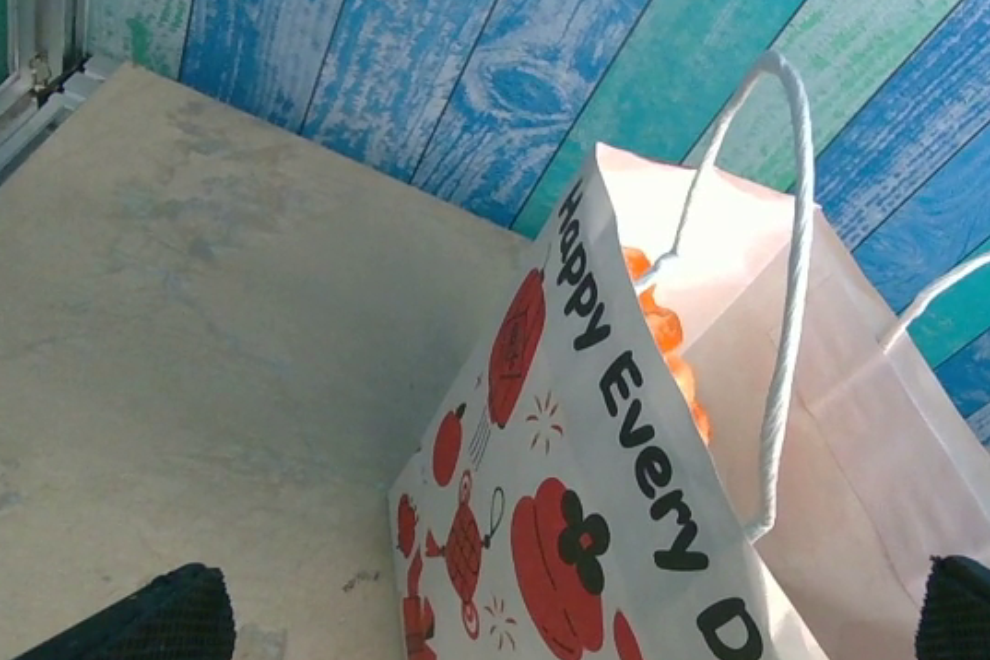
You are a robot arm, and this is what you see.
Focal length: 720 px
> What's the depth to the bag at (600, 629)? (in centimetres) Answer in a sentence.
The bag at (600, 629) appears at a camera distance of 21.1 cm.
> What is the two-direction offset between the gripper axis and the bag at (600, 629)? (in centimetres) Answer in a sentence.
Aligning the claw with the bag at (600, 629) in the gripper's frame takes 0.8 cm to the right and 9.6 cm down.
